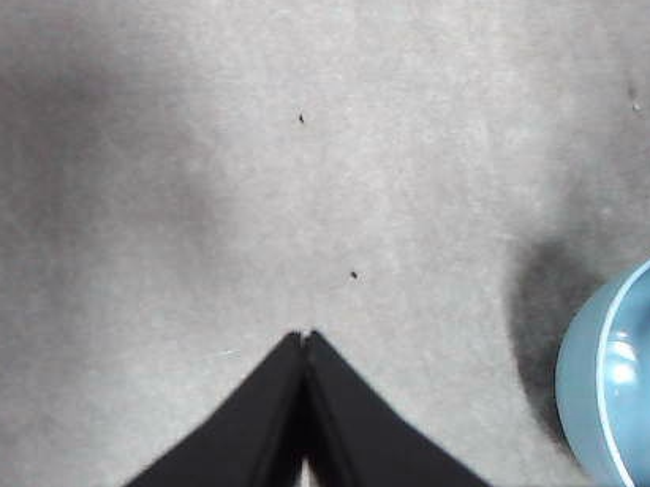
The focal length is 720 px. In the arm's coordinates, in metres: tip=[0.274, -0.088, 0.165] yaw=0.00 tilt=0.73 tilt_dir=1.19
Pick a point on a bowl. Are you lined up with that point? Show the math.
Bowl: pixel (627, 429)
Where the gripper would land if lowered vertically: (175, 397)
Error right in the image ≈ 0.209 m
Error up in the image ≈ -0.011 m
Image right, in the arm's axes = (cos(yaw), sin(yaw)) = (cos(0.00), sin(0.00)) = (1.000, 0.000)
Image up, in the arm's axes = (-sin(yaw), cos(yaw)) = (0.000, 1.000)
Move = error right · image right + error up · image up = 0.209 · (1.000, 0.000) + (-0.011) · (0.000, 1.000) = (0.209, -0.011) m
Target = tip + move = (0.274, -0.088) + (0.209, -0.011) = (0.483, -0.099) m
Distance to move = √(0.209² + (-0.011)²) = 0.209 m
Lined up (within 0.02 m)? 0.209 ≥ 0.02, so no
